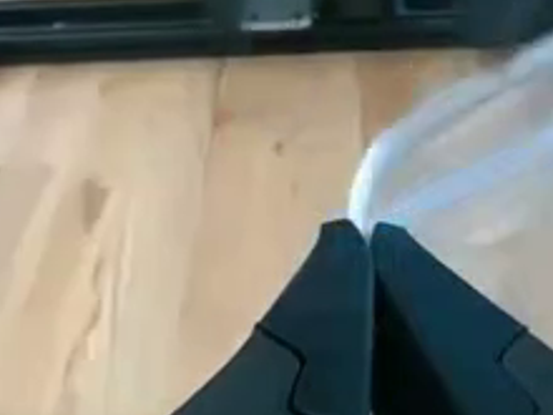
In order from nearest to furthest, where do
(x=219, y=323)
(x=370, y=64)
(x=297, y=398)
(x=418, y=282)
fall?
1. (x=297, y=398)
2. (x=418, y=282)
3. (x=219, y=323)
4. (x=370, y=64)

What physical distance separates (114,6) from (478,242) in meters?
0.344

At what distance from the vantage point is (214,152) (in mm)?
473

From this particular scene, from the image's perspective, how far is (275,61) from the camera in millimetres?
554

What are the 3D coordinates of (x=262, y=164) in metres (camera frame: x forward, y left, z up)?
(0.461, 0.008, 0.025)

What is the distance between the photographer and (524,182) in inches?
16.92

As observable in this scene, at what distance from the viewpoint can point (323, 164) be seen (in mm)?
457

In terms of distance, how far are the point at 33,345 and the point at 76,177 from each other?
4.91 inches

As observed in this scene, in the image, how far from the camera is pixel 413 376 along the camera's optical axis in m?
0.077

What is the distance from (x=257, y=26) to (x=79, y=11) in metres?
0.144

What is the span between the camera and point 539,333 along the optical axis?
1.146 feet

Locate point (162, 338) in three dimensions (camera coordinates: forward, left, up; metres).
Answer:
(0.362, 0.049, -0.056)

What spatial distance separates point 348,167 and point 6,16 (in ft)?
1.020

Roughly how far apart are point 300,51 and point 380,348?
48.8 centimetres

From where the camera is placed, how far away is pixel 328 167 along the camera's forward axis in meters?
0.454

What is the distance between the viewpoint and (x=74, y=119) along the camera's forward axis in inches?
20.14

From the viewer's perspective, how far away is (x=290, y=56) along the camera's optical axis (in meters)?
0.556

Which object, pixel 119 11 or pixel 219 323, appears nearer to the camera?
pixel 219 323

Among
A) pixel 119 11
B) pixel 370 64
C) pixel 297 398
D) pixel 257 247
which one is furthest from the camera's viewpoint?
pixel 119 11

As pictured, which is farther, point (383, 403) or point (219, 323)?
point (219, 323)

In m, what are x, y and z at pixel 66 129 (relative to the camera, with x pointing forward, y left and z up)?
(0.501, 0.129, 0.049)

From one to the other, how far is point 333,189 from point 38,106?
21.1 cm

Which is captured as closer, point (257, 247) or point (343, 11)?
point (257, 247)
